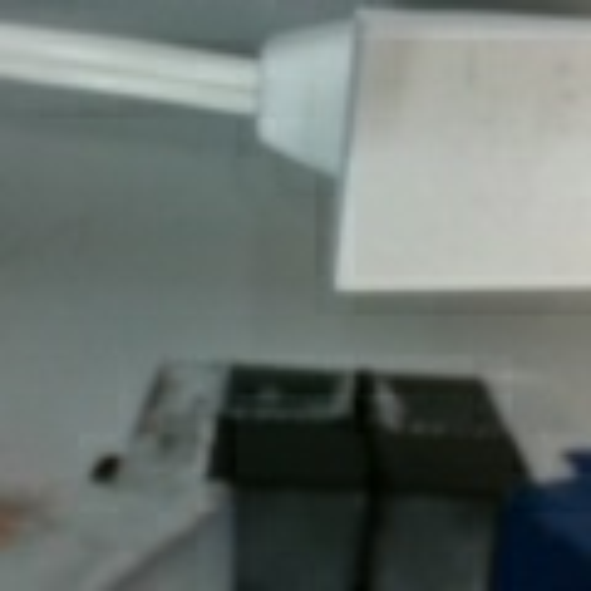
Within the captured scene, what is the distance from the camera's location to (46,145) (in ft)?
0.361

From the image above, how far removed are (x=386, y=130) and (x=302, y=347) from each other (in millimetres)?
54

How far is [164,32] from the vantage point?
10.0 centimetres

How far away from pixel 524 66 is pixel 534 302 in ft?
0.168

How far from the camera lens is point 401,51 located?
0.076m

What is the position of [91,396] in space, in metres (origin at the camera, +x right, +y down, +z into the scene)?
(-0.041, 0.014, 0.135)

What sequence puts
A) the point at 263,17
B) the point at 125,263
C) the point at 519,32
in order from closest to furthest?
the point at 519,32
the point at 263,17
the point at 125,263

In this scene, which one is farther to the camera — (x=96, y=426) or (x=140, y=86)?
(x=96, y=426)

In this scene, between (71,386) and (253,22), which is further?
(71,386)

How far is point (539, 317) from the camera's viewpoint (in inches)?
4.79

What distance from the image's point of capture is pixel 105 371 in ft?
0.431

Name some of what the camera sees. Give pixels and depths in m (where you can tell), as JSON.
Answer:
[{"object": "cable", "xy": [125, 66]}, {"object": "plug", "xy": [460, 155], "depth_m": 0.081}]

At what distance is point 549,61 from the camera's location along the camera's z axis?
0.251 feet

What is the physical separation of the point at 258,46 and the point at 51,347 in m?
0.063

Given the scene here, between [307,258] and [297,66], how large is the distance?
0.115 feet

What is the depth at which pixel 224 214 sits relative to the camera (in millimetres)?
114

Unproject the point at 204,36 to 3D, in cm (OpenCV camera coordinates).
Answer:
(-1.5, -3.8, 10.0)

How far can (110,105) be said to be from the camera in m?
0.107
